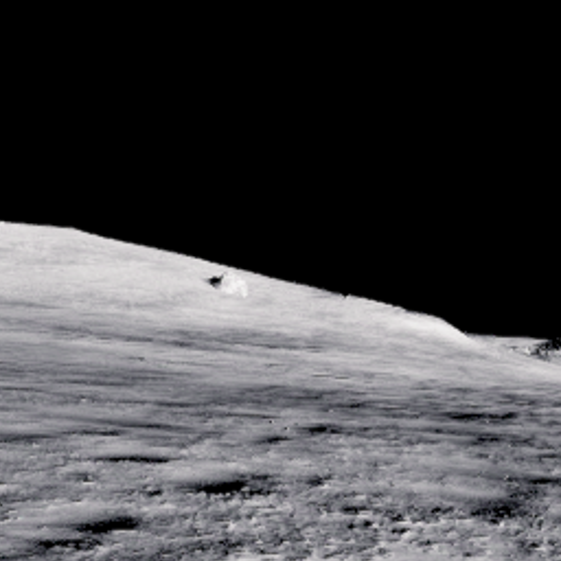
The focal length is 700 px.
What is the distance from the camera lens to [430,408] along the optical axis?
14.7 m

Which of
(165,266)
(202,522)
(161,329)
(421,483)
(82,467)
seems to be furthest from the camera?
(165,266)

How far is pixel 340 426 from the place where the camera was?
9.81 metres

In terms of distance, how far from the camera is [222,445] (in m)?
7.06

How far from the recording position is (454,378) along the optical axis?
33.4 metres

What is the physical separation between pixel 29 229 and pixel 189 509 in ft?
271

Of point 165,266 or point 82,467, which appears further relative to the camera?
point 165,266

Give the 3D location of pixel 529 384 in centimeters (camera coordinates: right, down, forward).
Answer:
(1417, 600, 3809)

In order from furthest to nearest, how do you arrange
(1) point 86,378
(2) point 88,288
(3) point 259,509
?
(2) point 88,288 → (1) point 86,378 → (3) point 259,509

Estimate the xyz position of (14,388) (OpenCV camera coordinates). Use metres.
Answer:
(-3.50, 1.49, 10.09)

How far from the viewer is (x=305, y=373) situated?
74.6 ft

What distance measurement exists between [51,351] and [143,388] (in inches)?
309

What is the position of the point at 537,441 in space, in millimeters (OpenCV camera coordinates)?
(4067, 2558, 10547)

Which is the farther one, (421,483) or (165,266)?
(165,266)

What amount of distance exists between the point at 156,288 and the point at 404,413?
57824mm

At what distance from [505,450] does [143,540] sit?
6545 mm

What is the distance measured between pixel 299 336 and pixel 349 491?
164ft

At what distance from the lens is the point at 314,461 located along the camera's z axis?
6.72 m

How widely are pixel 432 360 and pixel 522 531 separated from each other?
4715cm

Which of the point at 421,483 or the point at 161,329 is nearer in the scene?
the point at 421,483

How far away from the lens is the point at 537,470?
25.0 ft

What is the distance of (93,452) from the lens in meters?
6.06

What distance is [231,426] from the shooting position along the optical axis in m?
8.61
